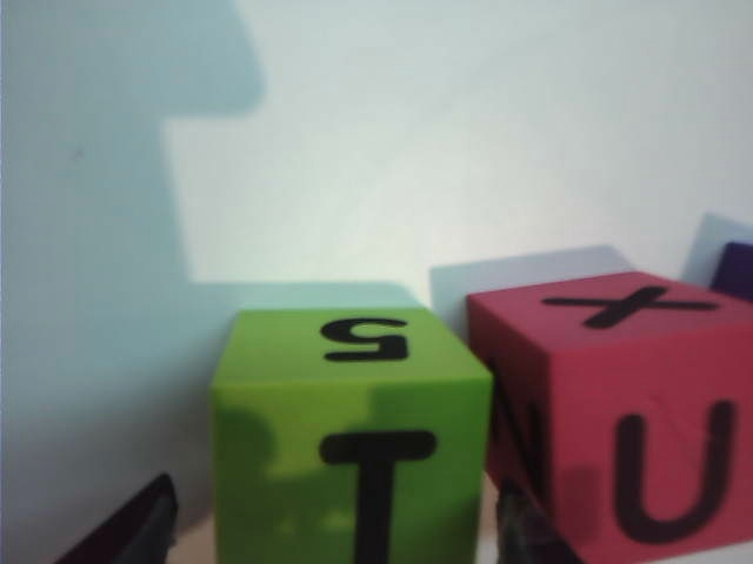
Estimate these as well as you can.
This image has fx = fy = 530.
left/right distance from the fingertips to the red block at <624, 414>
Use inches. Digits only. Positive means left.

-2.2

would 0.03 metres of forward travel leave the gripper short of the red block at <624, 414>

no

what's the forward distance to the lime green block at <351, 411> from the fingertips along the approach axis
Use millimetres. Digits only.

6

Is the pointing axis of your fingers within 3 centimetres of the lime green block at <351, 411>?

yes

